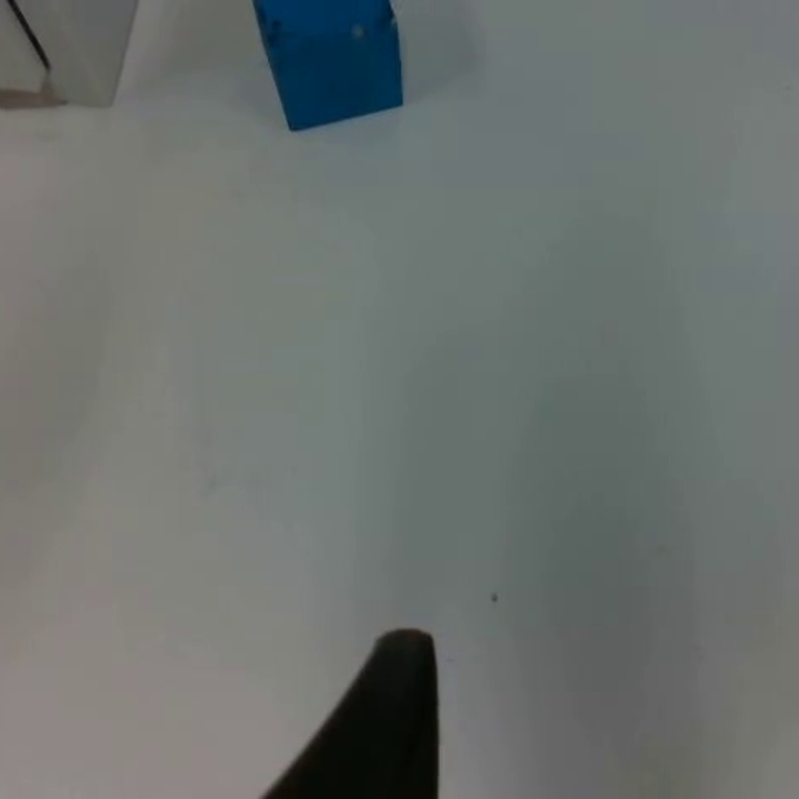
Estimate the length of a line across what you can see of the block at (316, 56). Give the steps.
Physical size ≈ 4.9 cm
Endpoints: (269, 67), (398, 38)
Size in pixels = √((398 − 269)² + (67 − 38)²) = 132 px
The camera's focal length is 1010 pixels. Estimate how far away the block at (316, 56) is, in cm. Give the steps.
Depth = focal length × physical size / size in pixels = 1010 × 4.9 / 132 = 37.5 cm
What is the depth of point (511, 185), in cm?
41.0
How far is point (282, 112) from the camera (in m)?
0.42
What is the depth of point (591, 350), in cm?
38.6
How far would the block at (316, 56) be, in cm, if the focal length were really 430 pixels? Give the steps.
Depth = focal length × physical size / size in pixels = 430 × 4.9 / 132 = 16.0 cm
